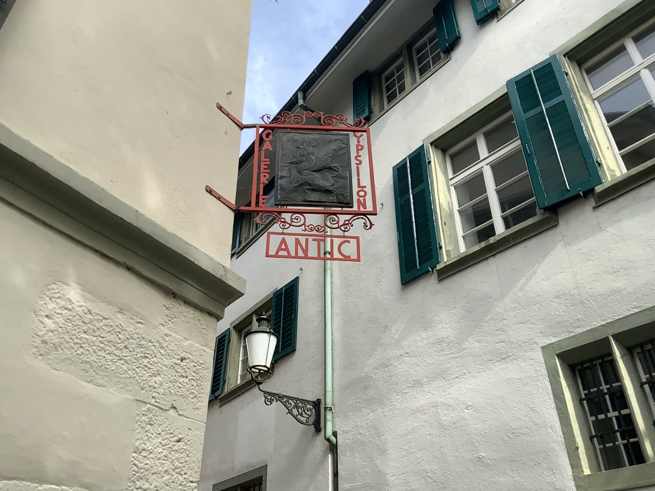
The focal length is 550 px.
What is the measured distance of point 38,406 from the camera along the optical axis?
5.09 feet

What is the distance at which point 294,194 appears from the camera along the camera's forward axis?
272 cm

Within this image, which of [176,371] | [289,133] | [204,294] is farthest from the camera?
[289,133]

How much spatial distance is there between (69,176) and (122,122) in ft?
1.59

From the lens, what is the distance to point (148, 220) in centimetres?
205

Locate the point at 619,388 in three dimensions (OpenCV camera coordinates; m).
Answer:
(2.38, 1.15, 4.38)

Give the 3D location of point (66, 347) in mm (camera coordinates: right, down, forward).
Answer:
(-793, 316, 1691)

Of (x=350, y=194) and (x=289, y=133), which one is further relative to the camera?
(x=289, y=133)

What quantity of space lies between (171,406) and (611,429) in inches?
151

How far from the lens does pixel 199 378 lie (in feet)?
6.96

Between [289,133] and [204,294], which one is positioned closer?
[204,294]

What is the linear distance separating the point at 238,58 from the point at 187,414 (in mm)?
2045

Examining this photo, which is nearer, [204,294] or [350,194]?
[204,294]

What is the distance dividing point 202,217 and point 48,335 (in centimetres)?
93

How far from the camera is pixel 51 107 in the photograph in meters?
1.93

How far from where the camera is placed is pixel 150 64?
248cm

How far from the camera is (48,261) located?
1.72 metres

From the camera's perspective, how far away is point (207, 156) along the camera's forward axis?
2.63m

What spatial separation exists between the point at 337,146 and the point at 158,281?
1.26m

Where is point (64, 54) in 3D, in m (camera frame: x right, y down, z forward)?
(-0.98, -0.73, 2.06)

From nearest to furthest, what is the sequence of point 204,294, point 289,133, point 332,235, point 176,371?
1. point 176,371
2. point 204,294
3. point 332,235
4. point 289,133

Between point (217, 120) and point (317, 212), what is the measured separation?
724mm

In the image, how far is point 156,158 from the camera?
2307 mm
